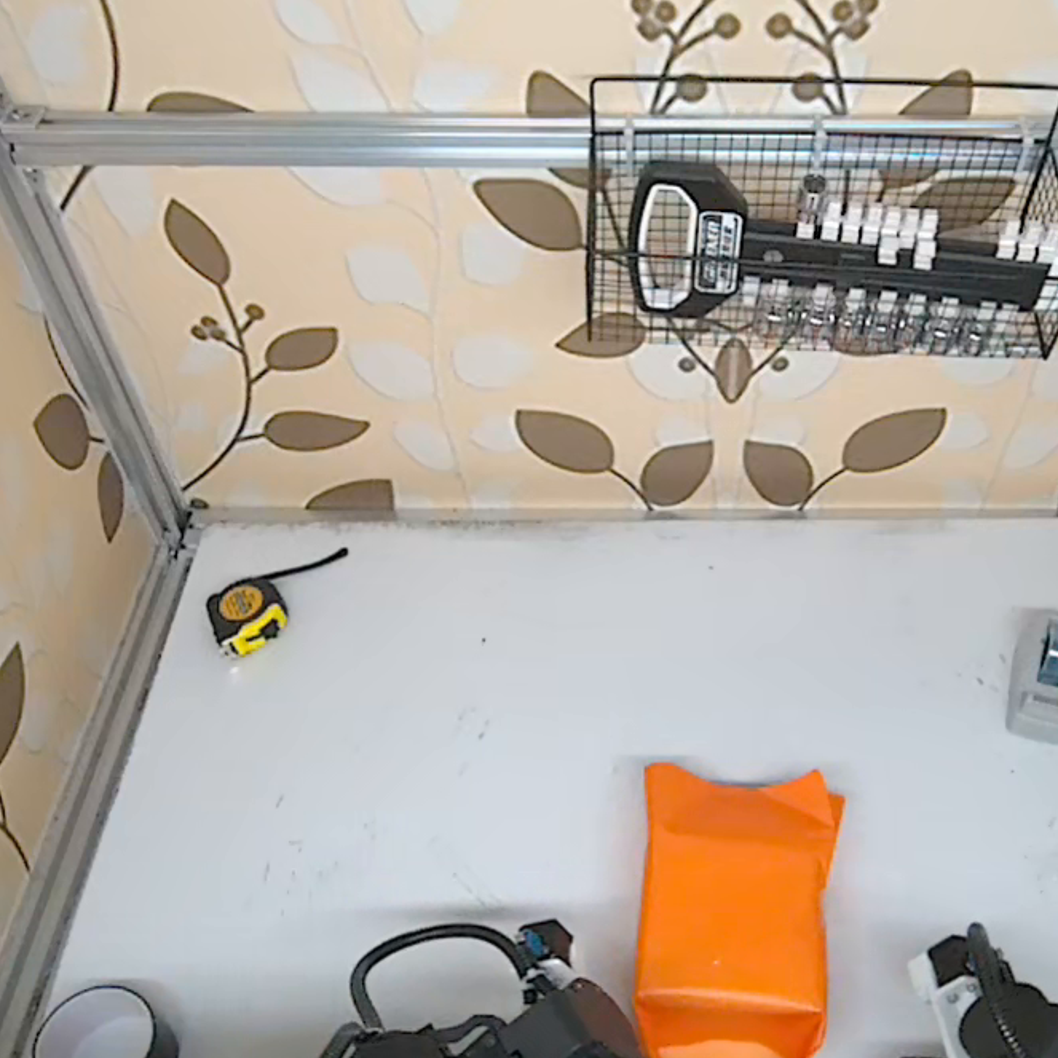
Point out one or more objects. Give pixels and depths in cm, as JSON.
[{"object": "yellow tape measure", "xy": [243, 615], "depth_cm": 110.4}, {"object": "socket set rail", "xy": [696, 252], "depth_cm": 86.2}, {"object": "back wire basket", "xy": [725, 216], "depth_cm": 83.3}]
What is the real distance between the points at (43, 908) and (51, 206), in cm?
59.8
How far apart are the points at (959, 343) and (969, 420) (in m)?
0.269
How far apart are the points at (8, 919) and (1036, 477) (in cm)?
105.6
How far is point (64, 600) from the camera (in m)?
1.075
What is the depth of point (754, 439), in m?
1.190
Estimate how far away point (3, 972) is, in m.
0.974
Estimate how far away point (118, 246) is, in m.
1.026
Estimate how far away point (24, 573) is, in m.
1.024
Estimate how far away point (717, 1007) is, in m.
0.850
